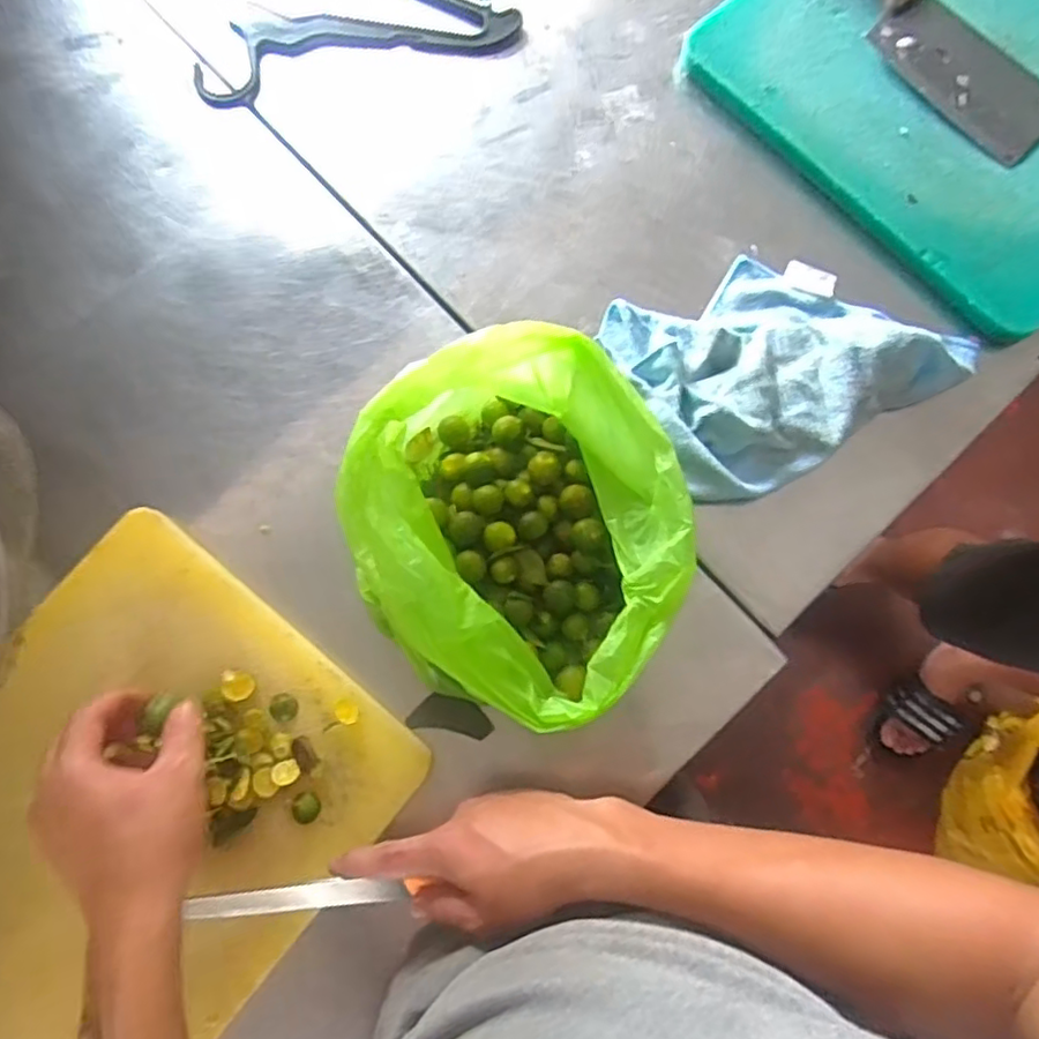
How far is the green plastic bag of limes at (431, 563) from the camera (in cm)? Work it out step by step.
Opposite edges: (524, 320), (527, 729)
Real size ≈ 29.0 cm
Size in the image = √((527 - 524)² + (729 - 320)²) = 409 px
Focal length ≈ 710 px
Distance = focal length · real size / size in the image = 710 · 29.0 / 409 = 50.3 cm
